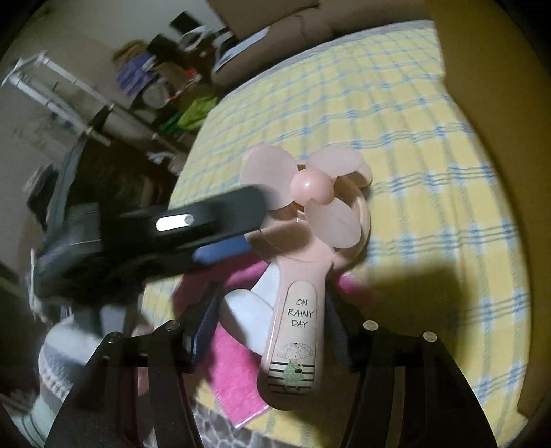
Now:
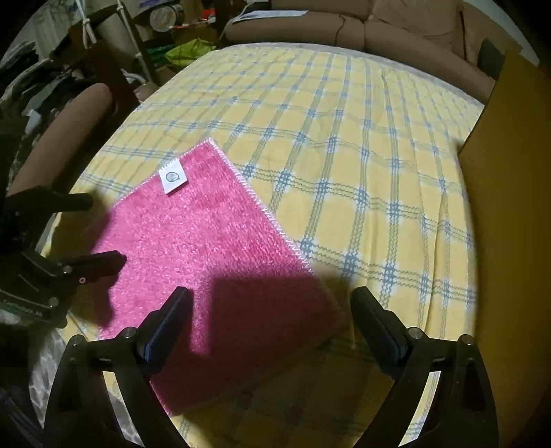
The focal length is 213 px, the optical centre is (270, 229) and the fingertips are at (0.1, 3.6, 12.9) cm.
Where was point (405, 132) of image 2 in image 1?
[389, 101]
